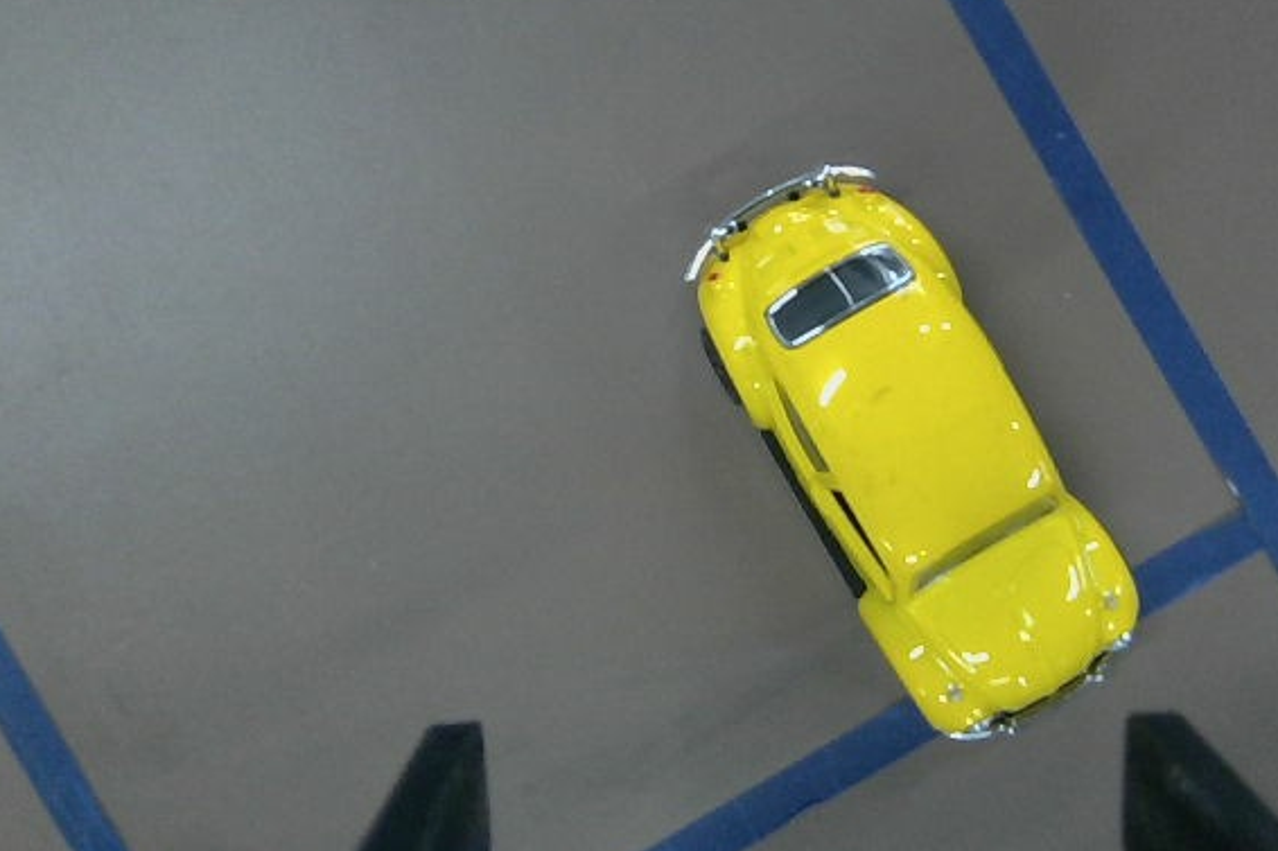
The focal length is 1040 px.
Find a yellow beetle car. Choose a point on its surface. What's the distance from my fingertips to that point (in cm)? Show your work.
Where the fingertips would meet: at (800, 748), depth ≈ 16.0 cm
Yellow beetle car: at (994, 590), depth ≈ 18.8 cm
Ahead = object depth − fingertip depth = 18.8 − 16.0 = 2.8 cm
Right of the fingertips ≈ 3.7 cm
Down from the fingertips ≈ -1.8 cm
Distance = √(ahead² + right² + down²) = √(2.8² + 3.7² + (-1.8)²) = 5.0 cm
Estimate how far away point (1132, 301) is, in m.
0.216
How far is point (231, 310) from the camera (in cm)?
21.2
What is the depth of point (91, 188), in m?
0.211
